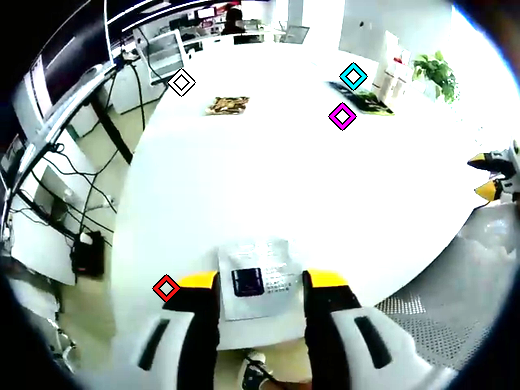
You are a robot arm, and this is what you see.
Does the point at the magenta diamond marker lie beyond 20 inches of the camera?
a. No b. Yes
a. No
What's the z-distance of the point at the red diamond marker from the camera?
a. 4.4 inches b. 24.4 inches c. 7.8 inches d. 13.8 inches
a. 4.4 inches
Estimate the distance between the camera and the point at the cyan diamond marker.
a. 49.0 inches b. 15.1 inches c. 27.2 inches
b. 15.1 inches
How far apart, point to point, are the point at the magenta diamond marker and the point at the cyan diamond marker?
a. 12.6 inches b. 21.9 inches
a. 12.6 inches
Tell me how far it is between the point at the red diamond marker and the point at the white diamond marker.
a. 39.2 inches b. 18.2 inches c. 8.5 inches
b. 18.2 inches
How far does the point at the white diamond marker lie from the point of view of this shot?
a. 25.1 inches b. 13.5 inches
b. 13.5 inches
